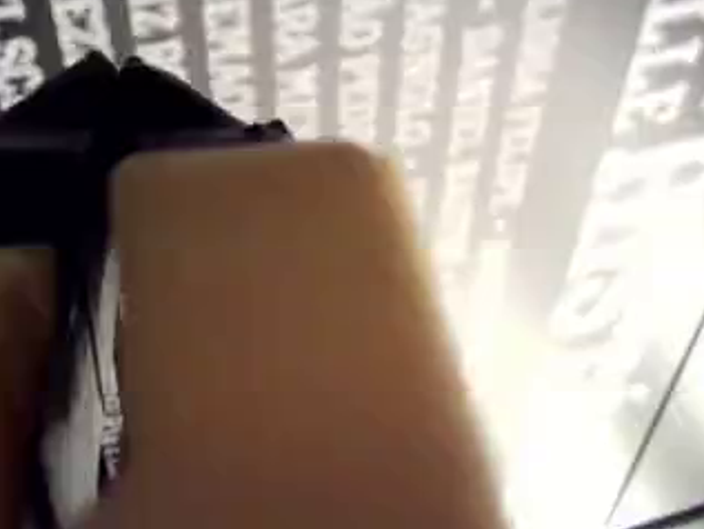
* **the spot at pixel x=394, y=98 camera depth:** 0.80 m
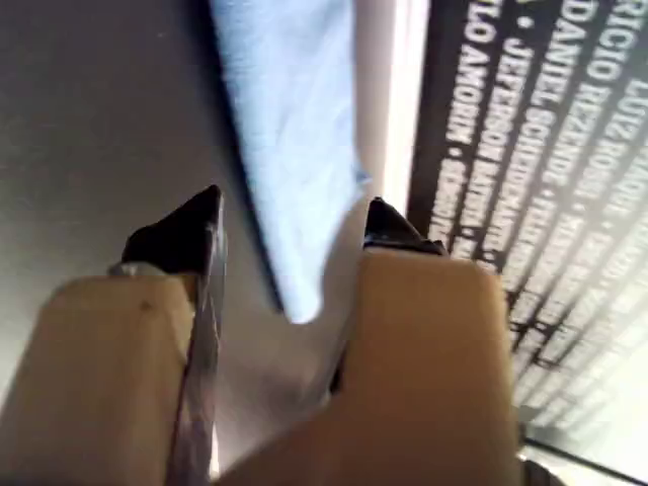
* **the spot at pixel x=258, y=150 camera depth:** 0.27 m
